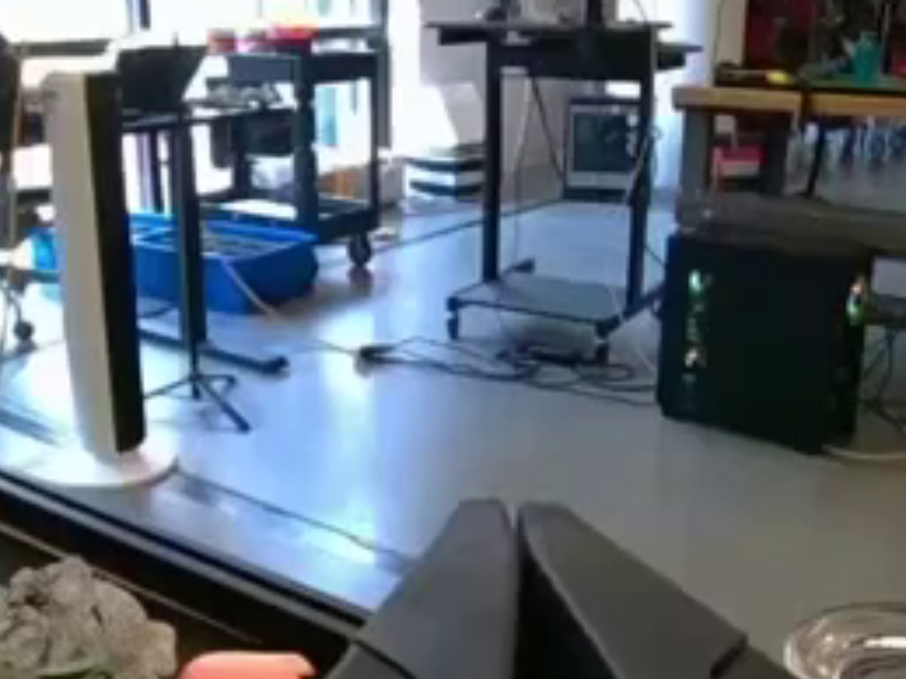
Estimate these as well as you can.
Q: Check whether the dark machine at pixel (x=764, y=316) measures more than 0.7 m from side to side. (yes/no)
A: No
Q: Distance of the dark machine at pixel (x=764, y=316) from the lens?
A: Roughly 2.82 m.
